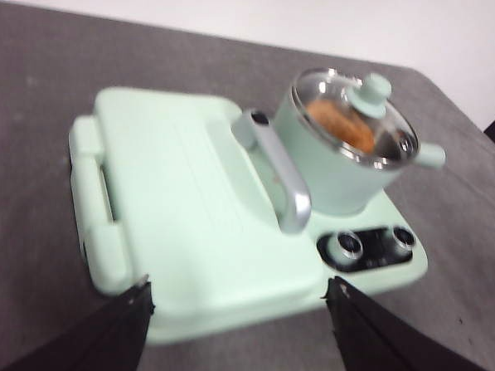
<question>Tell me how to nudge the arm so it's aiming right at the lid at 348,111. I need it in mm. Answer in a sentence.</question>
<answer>Shift 115 mm right and 17 mm up.</answer>
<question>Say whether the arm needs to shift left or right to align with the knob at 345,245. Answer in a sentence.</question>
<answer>It's right for the knob at 345,245.</answer>
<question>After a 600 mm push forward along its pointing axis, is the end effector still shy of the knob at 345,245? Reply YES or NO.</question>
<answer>NO.</answer>
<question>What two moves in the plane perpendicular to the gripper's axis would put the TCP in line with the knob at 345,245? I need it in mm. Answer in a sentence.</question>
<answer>Go 104 mm right and 106 mm down.</answer>
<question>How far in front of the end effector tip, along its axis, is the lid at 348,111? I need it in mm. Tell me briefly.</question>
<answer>311 mm forward.</answer>
